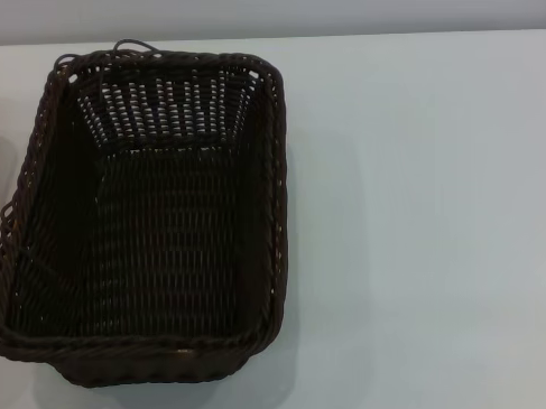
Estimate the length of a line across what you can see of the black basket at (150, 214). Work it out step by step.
Real size ≈ 28.3 cm
Edge pixels: (124, 384), (167, 51)
Size in the image = sqrt((167 - 124)^2 + (384 - 51)^2) = 336 px
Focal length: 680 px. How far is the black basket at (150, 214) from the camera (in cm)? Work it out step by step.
Depth = focal length * real size / size in the image = 680 * 28.3 / 336 = 57.3 cm
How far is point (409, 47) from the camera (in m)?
0.718
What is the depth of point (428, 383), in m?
0.509
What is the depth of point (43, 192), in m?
0.515
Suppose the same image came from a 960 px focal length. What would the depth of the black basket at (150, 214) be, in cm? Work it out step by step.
Depth = focal length * real size / size in the image = 960 * 28.3 / 336 = 80.9 cm
